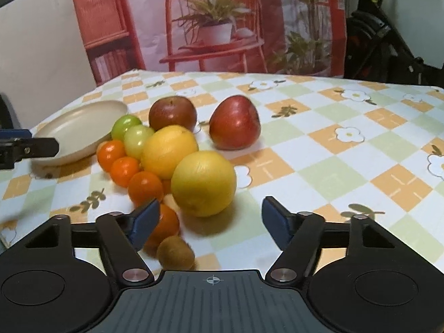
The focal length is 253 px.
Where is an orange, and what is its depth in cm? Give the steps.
Position in the image: (203, 183)
Edges: (178, 205), (229, 162)
Apparent size = √((229 − 178)² + (205 − 162)²) = 67 px
True size ≈ 5.5 cm
Distance = focal length × true size ÷ apparent size = 253 × 5.5 ÷ 67 = 20.8 cm
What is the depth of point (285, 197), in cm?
22.4
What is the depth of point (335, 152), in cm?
26.6
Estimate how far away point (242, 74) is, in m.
0.555
